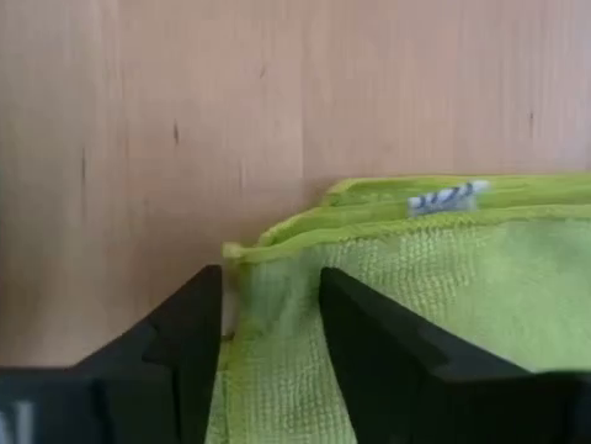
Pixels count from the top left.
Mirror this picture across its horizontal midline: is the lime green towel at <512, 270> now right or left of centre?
right

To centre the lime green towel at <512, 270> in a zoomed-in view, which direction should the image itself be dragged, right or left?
left

